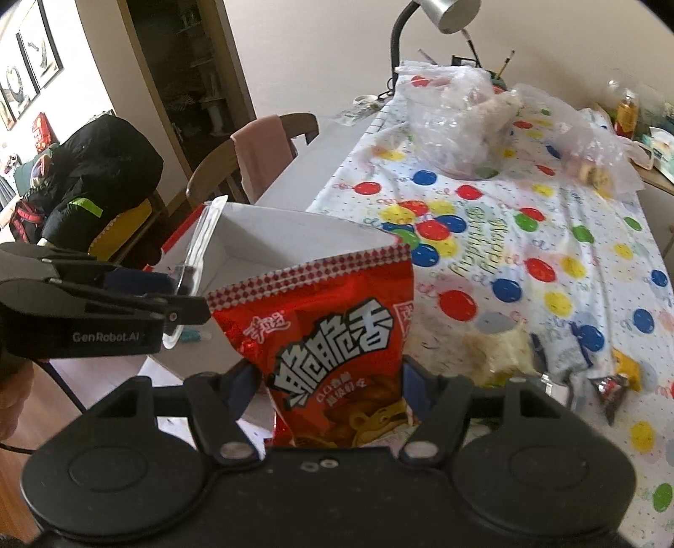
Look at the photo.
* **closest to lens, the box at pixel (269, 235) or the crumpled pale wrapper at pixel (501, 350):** the crumpled pale wrapper
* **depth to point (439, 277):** 395 millimetres
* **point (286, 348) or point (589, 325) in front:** point (286, 348)
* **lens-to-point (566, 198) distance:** 453 millimetres
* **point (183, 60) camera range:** 2205 millimetres
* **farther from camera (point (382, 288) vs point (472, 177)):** point (472, 177)
